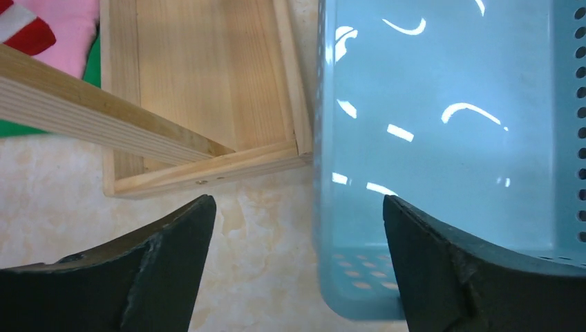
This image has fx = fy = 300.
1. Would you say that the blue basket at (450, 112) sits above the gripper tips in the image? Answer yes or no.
Yes.
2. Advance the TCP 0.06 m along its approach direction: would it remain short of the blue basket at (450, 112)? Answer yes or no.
yes
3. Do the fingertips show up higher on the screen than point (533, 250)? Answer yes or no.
Yes.
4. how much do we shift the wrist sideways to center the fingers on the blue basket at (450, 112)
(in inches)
Should be 4.6 in to the right.
